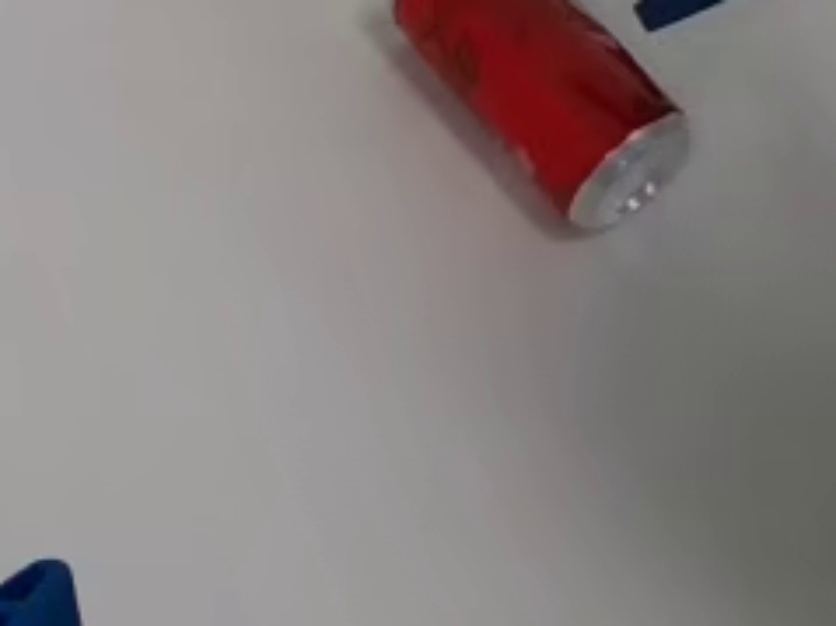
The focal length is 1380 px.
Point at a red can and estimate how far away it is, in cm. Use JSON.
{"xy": [596, 134], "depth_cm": 43.6}
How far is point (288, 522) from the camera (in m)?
0.37
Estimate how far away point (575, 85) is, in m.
0.44
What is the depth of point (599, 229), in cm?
47.4
